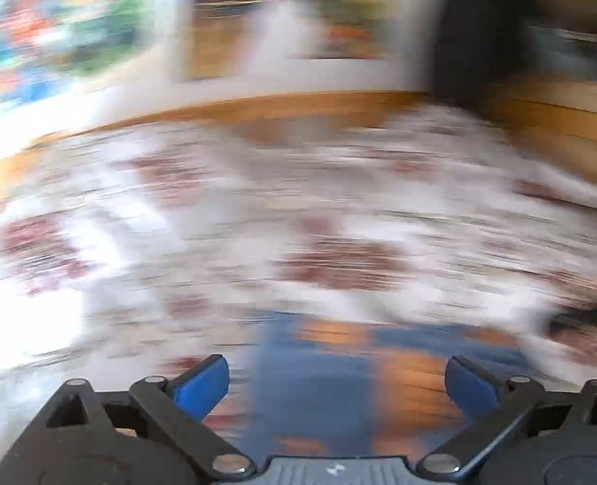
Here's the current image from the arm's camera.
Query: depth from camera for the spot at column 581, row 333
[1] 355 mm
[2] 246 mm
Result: [2] 246 mm
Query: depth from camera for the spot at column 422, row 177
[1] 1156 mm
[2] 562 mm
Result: [2] 562 mm
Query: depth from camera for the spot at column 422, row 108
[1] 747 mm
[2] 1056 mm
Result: [1] 747 mm
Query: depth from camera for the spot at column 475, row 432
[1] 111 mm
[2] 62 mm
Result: [2] 62 mm
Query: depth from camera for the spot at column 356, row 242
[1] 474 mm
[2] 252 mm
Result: [1] 474 mm
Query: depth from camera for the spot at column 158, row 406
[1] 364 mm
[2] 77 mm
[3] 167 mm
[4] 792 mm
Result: [2] 77 mm
